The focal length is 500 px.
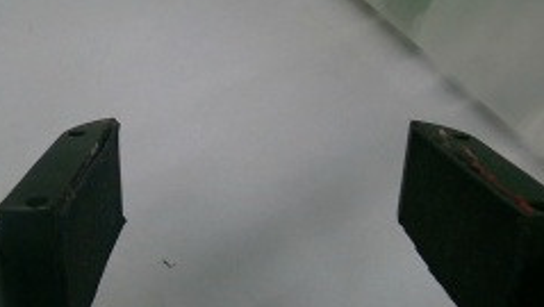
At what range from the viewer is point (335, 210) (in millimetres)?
165

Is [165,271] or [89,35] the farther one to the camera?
[89,35]

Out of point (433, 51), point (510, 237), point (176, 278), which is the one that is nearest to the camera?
point (510, 237)

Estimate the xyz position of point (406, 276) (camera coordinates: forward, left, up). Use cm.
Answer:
(15.6, -4.0, -3.7)

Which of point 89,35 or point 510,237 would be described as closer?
point 510,237

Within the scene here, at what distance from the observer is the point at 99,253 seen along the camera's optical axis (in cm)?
8.5

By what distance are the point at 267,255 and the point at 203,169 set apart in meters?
0.037

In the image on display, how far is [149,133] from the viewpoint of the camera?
0.176 m

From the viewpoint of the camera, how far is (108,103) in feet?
0.594

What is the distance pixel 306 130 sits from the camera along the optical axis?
18.0 centimetres

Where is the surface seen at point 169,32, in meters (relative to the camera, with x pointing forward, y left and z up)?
(0.200, 0.043, 0.050)

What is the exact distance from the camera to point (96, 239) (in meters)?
0.084

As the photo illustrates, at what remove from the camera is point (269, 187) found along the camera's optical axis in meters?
0.168

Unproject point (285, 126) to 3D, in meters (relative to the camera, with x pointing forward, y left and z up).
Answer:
(0.180, -0.004, 0.010)

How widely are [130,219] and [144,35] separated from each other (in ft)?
0.268

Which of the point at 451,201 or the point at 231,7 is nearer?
the point at 451,201

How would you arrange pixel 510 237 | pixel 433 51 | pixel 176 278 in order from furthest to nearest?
pixel 433 51
pixel 176 278
pixel 510 237

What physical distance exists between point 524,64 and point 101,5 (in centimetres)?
16.3

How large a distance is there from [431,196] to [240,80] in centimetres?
10.8

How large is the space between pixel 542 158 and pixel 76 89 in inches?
6.64

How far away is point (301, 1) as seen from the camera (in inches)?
8.40

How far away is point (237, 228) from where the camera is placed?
0.523 feet

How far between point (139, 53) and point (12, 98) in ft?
0.172
